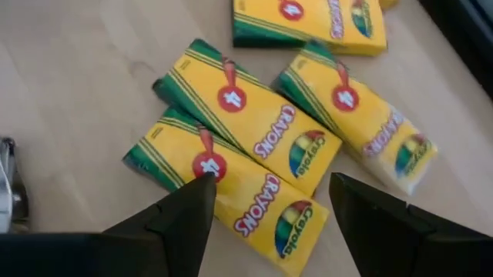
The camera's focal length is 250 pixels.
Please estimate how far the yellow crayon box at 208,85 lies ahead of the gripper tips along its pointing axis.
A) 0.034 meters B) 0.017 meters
A)

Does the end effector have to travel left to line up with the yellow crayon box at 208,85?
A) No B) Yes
B)

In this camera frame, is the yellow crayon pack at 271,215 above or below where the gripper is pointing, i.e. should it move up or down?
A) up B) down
B)

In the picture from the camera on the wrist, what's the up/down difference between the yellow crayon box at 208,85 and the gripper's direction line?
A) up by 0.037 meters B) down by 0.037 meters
A)

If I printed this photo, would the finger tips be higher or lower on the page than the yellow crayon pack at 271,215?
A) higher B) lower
A)

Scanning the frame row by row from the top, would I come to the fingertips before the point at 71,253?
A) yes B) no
A)

